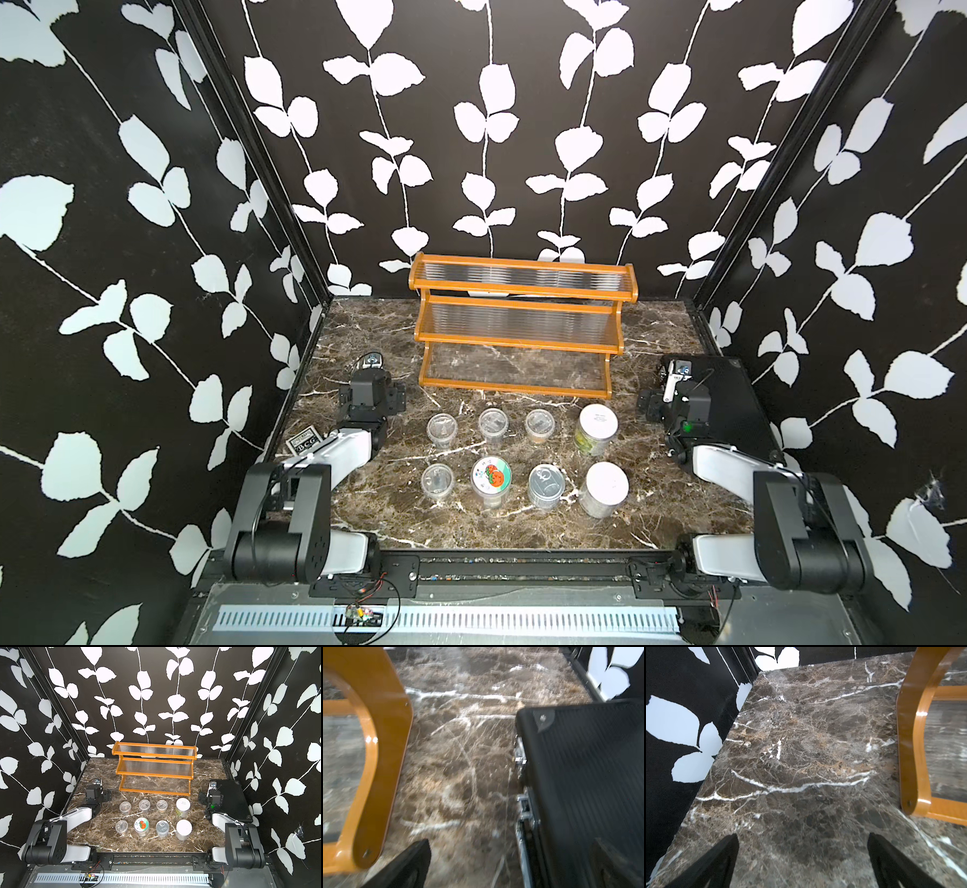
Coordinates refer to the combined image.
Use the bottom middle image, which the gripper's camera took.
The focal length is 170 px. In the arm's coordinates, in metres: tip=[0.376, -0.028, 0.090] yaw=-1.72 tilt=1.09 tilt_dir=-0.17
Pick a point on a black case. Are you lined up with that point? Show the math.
Black case: pixel (632, 779)
Where the gripper would land if lowered vertically: (505, 860)
Error right in the picture ≈ 0.107 m
Error up in the picture ≈ 0.051 m
Picture right, in the arm's axes = (cos(yaw), sin(yaw)) = (cos(-1.72), sin(-1.72)) = (-0.149, -0.989)
Picture up, in the arm's axes = (-sin(yaw), cos(yaw)) = (0.989, -0.149)
Move = error right × picture right + error up × picture up = 0.107 × (-0.149, -0.989) + 0.051 × (0.989, -0.149) = (0.034, -0.113) m
Target = tip + move = (0.376, -0.028) + (0.034, -0.113) = (0.410, -0.141) m
Distance to move = √(0.034² + (-0.113)²) = 0.118 m
Lined up (within 0.02 m)? 0.118 ≥ 0.02, so no
